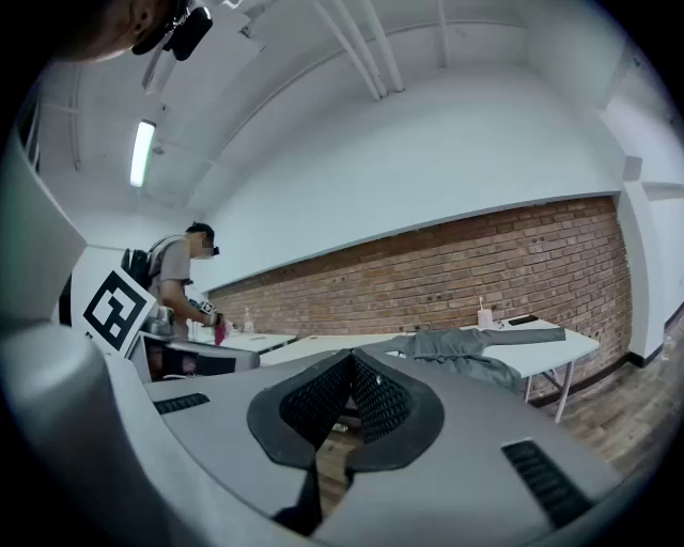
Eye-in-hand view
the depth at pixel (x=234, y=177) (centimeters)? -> 195.8 cm.
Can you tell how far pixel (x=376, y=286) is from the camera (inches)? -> 44.4 in.
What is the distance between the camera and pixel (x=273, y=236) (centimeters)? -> 144.4 cm.
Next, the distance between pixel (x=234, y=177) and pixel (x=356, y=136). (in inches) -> 81.4 in.
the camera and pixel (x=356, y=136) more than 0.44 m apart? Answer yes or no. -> Yes.
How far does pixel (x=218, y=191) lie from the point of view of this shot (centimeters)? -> 210.8 cm.
